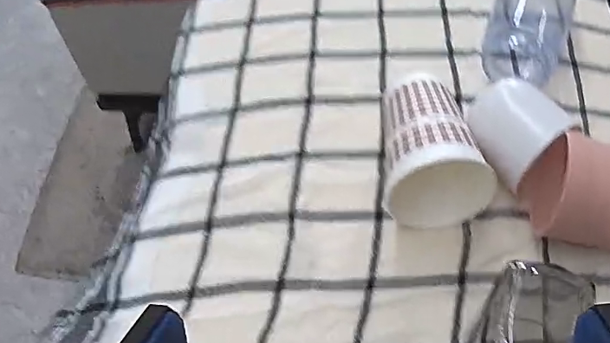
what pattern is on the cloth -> dark grid lines on cream
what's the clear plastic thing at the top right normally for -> holding drinks such as water
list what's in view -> A patterned paper cup, a white cup, a pinkish cup, a clear plastic bottle, a clear shiny object and a checked cloth, with gripper tips at the bottom edge.
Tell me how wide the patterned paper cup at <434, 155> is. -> I'd estimate 6.0 cm.
